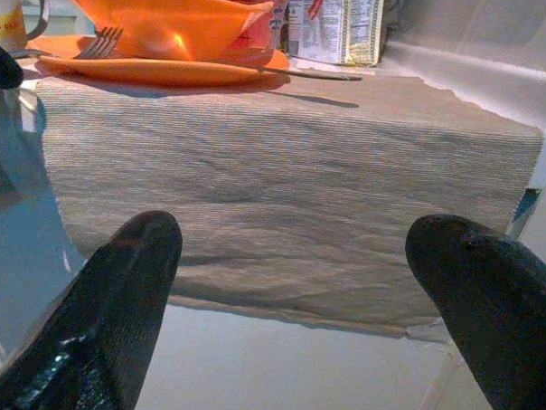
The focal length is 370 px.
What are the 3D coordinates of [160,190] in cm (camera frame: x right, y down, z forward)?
(-8.2, -1.1, 26.6)

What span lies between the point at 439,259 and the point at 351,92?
0.785 feet

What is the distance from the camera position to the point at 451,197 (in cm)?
25.2

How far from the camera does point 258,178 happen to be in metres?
0.26

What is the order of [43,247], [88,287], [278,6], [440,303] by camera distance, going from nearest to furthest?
[88,287] → [440,303] → [43,247] → [278,6]

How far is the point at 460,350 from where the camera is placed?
8.4cm

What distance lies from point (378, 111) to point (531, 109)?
0.11 metres

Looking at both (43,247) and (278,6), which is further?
(278,6)

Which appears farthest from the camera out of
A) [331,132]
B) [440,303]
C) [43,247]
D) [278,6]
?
[278,6]

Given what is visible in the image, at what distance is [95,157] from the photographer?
254 mm

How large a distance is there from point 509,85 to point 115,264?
0.32 meters

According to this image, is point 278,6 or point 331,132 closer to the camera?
point 331,132

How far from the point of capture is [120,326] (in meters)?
0.06

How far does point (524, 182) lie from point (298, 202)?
0.15 m

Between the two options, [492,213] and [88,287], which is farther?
[492,213]

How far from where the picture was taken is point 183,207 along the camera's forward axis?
27.3cm

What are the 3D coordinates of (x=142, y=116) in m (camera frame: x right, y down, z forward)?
(-0.088, -0.060, 0.243)

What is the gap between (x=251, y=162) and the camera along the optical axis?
0.25 metres

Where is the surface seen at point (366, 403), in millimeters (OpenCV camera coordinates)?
(98, 208, 391)

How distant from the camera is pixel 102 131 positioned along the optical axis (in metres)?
0.25

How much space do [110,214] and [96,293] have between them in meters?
0.23

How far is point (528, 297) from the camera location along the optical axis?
0.06m

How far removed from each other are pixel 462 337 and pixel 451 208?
0.638 feet
